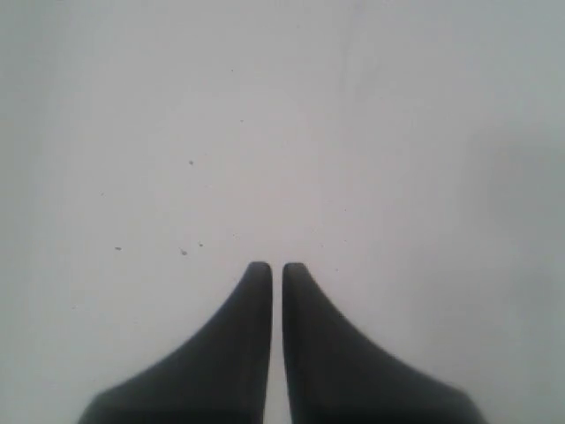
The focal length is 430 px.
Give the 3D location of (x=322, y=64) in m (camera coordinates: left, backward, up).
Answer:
(-0.061, -0.627, 0.183)

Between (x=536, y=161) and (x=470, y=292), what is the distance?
202 millimetres

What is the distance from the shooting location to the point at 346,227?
58.1 cm

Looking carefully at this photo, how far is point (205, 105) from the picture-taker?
0.615m

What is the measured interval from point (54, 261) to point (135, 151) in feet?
0.576

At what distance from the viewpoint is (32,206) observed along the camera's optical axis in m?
0.583

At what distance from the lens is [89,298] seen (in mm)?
561

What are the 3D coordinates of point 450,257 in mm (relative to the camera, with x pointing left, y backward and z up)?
(-224, -576, -86)

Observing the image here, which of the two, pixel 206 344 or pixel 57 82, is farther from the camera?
pixel 57 82

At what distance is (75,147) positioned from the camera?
1.972 feet

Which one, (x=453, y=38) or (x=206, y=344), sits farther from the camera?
(x=453, y=38)

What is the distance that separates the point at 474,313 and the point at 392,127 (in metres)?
0.266

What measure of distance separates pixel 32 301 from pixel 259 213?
0.310 m

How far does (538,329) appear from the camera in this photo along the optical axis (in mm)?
563

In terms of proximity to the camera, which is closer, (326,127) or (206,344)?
(206,344)

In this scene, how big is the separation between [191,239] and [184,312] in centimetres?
9.2

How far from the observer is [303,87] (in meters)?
0.620

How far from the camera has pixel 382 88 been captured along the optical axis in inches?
24.31

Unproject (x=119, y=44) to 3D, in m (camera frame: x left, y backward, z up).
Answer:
(0.233, -0.636, 0.214)

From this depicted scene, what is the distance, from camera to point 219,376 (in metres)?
0.061

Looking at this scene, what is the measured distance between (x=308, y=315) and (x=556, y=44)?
71.0 centimetres
